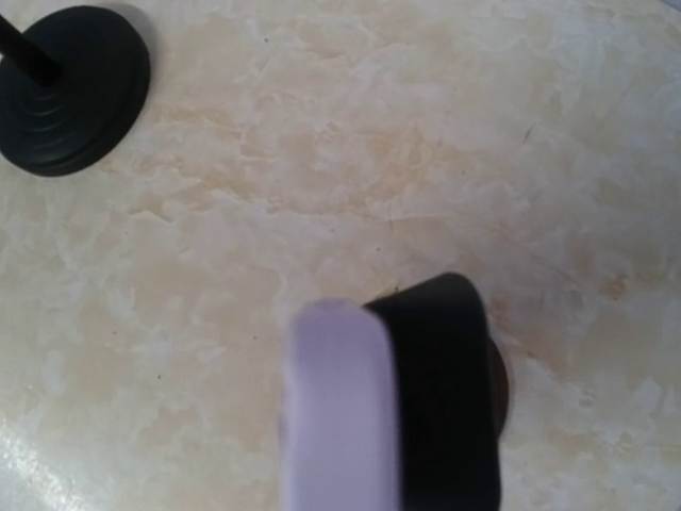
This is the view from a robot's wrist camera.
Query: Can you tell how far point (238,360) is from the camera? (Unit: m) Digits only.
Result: 0.268
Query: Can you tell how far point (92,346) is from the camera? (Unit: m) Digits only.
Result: 0.279
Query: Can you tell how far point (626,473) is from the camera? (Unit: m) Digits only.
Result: 0.233
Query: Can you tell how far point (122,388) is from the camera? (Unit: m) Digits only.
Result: 0.273
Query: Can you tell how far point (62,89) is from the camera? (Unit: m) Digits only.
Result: 0.292
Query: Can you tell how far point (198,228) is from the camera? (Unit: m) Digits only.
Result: 0.284
